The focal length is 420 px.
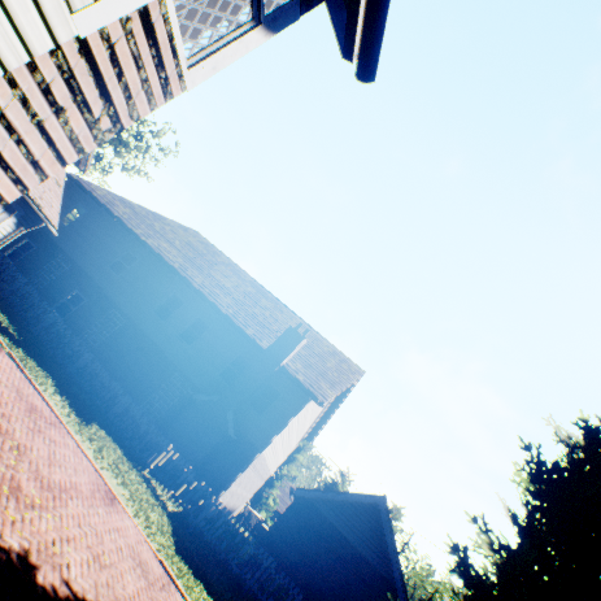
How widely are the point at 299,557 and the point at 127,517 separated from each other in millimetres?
8874

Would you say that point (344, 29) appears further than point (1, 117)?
Yes

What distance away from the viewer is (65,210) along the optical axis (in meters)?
24.2

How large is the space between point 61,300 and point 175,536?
1443cm

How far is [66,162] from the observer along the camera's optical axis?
3.48 metres

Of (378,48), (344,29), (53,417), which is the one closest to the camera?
(378,48)

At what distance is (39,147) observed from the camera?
127 inches

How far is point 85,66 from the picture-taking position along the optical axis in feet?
10.3

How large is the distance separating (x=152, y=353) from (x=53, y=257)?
8586 millimetres

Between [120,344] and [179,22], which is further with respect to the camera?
[120,344]

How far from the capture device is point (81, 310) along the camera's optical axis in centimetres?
2119

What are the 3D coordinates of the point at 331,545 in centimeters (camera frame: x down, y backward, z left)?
(989, -1660, -120)

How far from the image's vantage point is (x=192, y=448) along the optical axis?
17.6 meters

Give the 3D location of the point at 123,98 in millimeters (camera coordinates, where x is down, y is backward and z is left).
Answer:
(-1736, -3535, 1530)

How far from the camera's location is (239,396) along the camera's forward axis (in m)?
18.7

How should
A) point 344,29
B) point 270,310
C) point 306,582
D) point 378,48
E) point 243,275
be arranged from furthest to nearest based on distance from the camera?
point 243,275, point 270,310, point 306,582, point 344,29, point 378,48

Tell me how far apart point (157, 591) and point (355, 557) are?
1021 centimetres

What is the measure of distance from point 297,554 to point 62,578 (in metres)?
12.6

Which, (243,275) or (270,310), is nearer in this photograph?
(270,310)

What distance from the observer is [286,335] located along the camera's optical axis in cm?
2019

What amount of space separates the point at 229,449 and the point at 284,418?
283 centimetres

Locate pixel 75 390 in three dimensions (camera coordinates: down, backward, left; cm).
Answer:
(344, -1541, 863)

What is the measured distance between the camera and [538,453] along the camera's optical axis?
1244cm
